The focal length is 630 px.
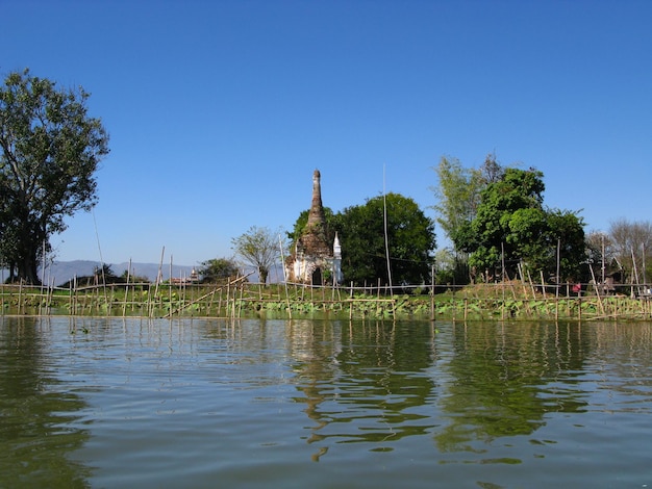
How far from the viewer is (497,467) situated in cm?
416

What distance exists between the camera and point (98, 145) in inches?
1364

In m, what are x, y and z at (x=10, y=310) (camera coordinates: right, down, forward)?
(-11.54, 2.42, 23.02)

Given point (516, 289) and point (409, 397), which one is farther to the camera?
point (516, 289)

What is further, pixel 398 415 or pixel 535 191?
pixel 535 191

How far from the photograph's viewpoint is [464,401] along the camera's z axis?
6.36 meters

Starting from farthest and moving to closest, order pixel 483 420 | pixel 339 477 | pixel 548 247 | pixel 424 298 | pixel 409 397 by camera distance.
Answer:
pixel 548 247, pixel 424 298, pixel 409 397, pixel 483 420, pixel 339 477

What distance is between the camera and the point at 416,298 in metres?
24.8

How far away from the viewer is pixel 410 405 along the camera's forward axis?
612 cm

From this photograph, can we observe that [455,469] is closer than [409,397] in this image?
Yes

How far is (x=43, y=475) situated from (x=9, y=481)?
0.19 metres

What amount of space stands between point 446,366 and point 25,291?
866 inches

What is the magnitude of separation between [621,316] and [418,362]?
12233 mm

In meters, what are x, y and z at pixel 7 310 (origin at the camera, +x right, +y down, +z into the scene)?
(-11.84, 2.46, 23.38)

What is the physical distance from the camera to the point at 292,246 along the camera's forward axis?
44.4m

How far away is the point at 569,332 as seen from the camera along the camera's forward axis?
608 inches

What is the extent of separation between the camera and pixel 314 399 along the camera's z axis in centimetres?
643

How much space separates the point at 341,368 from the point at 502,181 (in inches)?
1106

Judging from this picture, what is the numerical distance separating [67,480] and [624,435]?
4145mm

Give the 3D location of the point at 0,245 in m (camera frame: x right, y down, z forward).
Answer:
(-16.70, 0.03, 32.22)

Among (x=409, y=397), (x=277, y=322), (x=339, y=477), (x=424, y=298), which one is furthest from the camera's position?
(x=424, y=298)

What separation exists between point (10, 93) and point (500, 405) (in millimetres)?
32222

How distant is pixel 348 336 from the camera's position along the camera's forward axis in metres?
14.1
